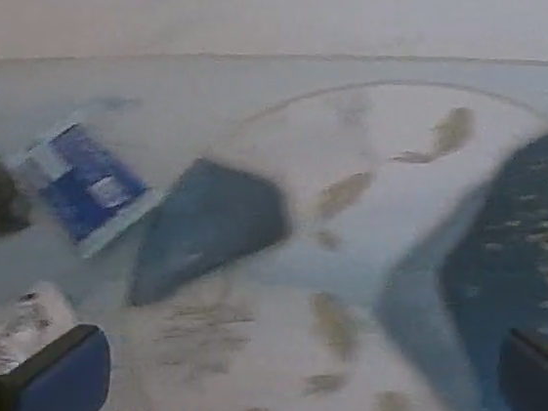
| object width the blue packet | 45 millimeters |
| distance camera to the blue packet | 358 millimeters |
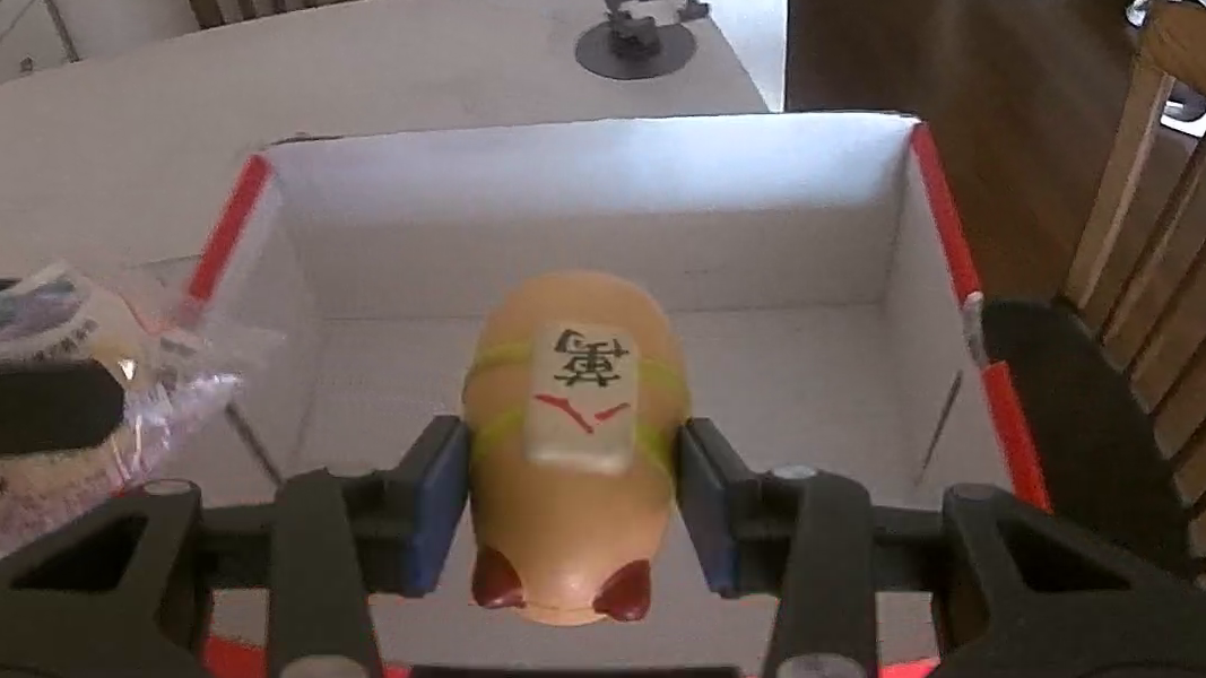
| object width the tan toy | 32 millimeters |
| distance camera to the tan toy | 131 millimeters |
